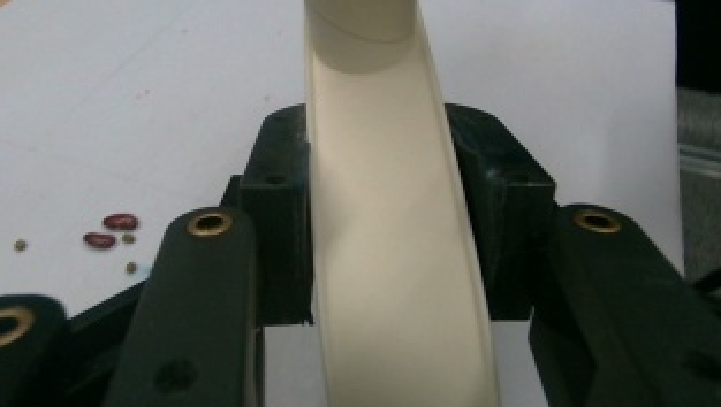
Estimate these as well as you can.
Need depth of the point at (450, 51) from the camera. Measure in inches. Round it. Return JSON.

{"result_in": 13}

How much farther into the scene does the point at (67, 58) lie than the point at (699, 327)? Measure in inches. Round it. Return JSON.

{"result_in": 11}

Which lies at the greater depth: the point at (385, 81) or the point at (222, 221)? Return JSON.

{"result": "point at (385, 81)"}

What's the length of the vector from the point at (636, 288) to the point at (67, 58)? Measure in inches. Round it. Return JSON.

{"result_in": 15}

